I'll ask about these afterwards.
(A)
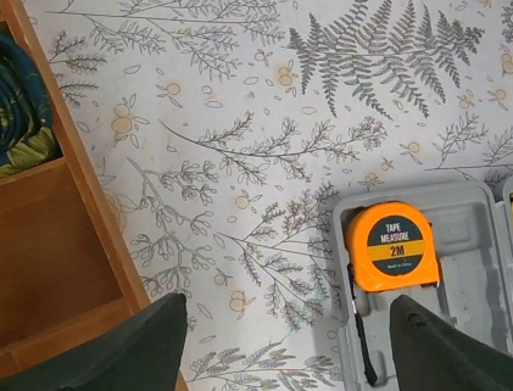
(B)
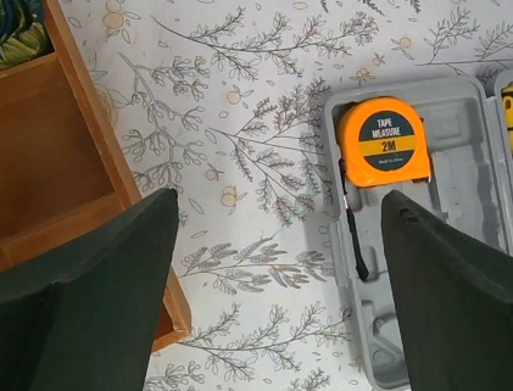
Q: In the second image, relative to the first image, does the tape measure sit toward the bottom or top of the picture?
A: top
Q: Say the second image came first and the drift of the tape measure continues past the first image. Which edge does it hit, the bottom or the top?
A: the bottom
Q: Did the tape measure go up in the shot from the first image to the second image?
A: yes
